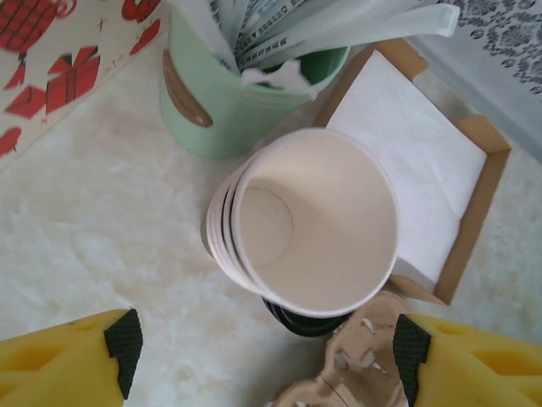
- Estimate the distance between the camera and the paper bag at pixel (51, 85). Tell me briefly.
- It's 0.228 meters away.
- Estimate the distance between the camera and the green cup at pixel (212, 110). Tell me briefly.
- It's 0.216 meters away.
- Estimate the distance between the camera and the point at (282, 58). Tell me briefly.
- It's 0.214 meters away.
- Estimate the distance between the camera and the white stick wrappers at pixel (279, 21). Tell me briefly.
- It's 0.218 meters away.
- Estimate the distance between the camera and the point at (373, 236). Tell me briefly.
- It's 0.189 meters away.
